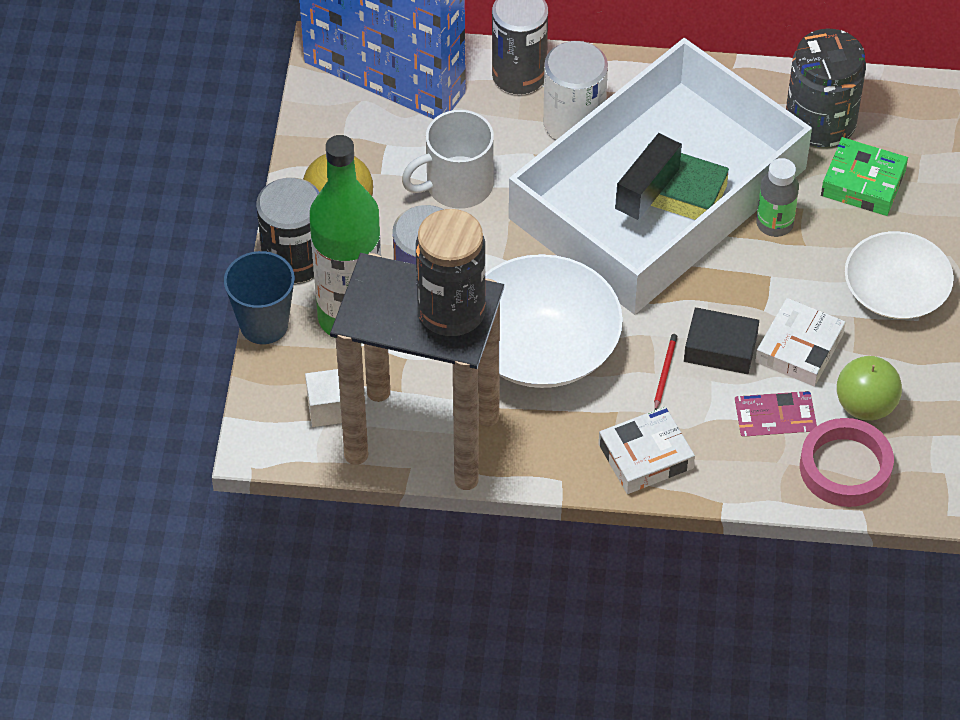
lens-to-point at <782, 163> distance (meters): 3.21
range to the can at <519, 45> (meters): 3.32
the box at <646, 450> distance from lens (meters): 3.07
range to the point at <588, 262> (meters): 3.21
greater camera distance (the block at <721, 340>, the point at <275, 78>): point at <275, 78>
